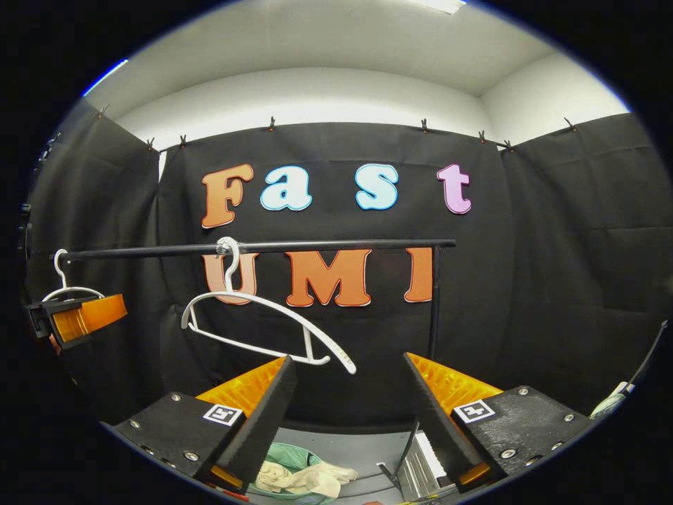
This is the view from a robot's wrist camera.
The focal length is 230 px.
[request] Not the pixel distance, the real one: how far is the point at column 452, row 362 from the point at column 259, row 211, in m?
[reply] 1.304m.
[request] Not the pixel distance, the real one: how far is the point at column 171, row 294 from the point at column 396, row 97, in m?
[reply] 1.847m.
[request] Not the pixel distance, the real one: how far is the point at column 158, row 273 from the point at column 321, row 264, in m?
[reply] 0.884m.
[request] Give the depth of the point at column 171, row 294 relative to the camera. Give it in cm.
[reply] 95.0cm.
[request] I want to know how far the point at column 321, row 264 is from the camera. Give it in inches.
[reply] 36.9in.
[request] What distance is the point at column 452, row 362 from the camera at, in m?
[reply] 0.937m.
